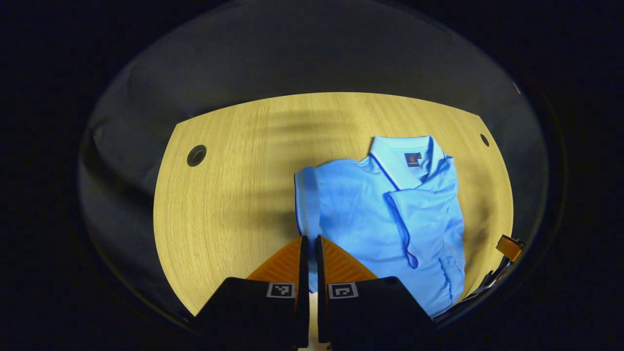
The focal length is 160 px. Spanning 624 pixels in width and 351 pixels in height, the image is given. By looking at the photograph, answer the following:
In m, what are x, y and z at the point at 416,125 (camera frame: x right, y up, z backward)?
(0.236, 0.139, -0.276)

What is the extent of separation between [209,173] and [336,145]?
25.9 cm

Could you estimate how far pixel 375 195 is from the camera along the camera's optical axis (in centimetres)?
22.9

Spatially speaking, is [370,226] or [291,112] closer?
[370,226]

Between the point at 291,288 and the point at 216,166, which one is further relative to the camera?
the point at 216,166

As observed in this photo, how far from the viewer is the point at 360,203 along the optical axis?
227 mm

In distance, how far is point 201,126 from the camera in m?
0.315

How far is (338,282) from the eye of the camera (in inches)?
2.72

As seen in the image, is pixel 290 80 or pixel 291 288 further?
pixel 290 80

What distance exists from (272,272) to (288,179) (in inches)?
7.34

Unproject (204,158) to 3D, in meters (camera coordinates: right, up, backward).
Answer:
(-0.241, 0.053, -0.286)

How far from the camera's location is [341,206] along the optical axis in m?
0.226

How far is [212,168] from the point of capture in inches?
10.81

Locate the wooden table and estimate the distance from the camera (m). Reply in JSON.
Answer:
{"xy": [229, 195], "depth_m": 0.251}

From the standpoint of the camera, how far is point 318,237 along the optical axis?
138mm

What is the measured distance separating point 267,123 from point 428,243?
403 mm

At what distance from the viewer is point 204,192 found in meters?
0.258

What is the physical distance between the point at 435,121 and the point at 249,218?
487mm

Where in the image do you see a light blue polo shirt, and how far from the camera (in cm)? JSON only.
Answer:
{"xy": [370, 214], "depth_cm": 22.0}
